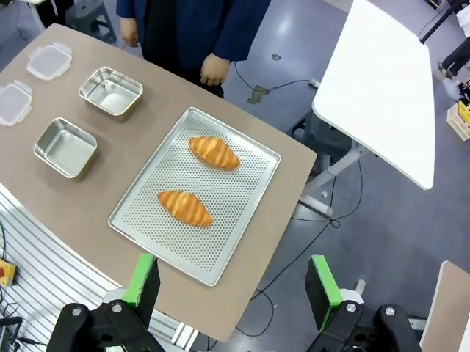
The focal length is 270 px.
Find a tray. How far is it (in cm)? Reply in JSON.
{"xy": [151, 224], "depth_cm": 63.4}
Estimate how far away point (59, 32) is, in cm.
78.6
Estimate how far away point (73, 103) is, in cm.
70.0
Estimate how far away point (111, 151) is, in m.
0.676
